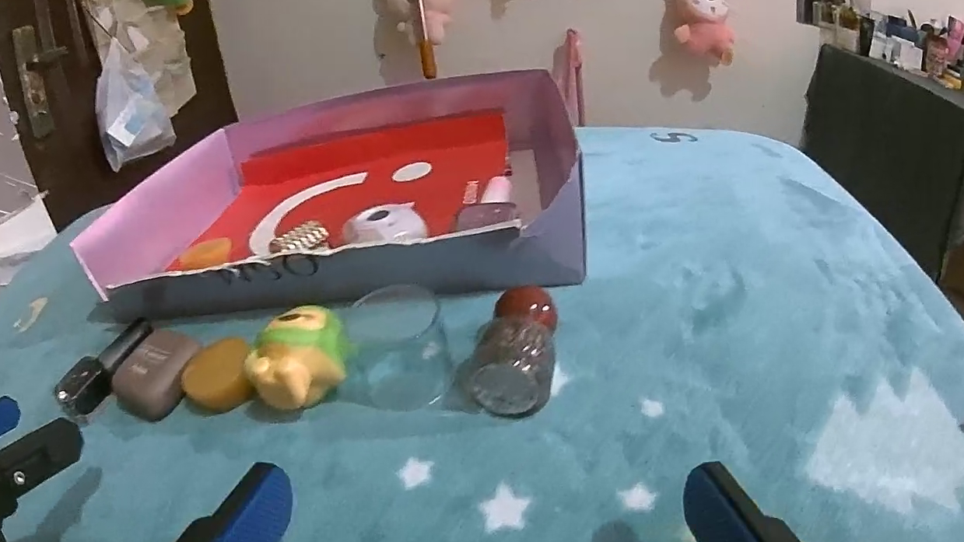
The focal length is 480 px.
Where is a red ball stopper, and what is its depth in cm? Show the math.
Position in the image: (530, 300)
Edges: (499, 297), (556, 312)
Size in the image = sqrt((556 - 499)^2 + (312 - 297)^2) = 59 px
Real size ≈ 2.3 cm
Depth = focal length * real size / size in the image = 480 * 2.3 / 59 = 18.7 cm
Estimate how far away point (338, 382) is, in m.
0.196
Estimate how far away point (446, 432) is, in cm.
17.0
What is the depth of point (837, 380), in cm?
15.6
